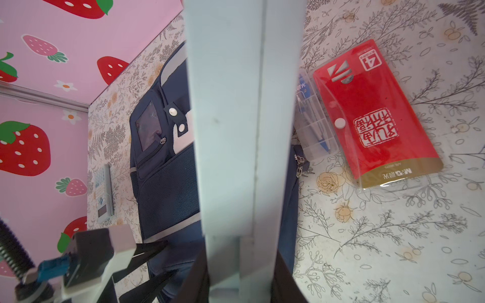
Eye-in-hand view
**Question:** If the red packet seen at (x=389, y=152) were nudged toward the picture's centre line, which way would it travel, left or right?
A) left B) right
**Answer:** A) left

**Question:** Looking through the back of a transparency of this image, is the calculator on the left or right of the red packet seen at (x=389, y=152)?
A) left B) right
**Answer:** B) right

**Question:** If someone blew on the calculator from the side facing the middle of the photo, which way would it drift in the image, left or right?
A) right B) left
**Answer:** B) left

